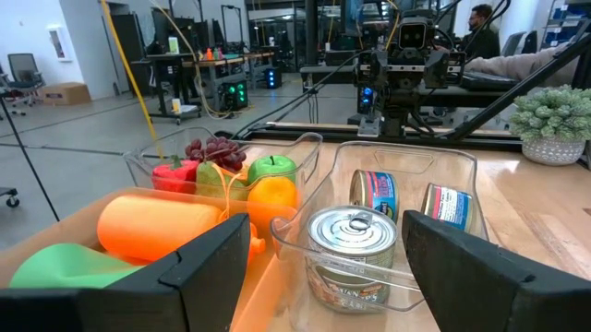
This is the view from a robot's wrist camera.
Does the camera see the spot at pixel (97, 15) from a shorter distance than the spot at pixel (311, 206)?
No.
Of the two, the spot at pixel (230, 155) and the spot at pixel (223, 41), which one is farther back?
The spot at pixel (223, 41).
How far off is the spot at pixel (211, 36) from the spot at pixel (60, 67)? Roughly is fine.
Approximately 2.6 m.
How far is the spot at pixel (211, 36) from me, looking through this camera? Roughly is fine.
Approximately 4.4 m.
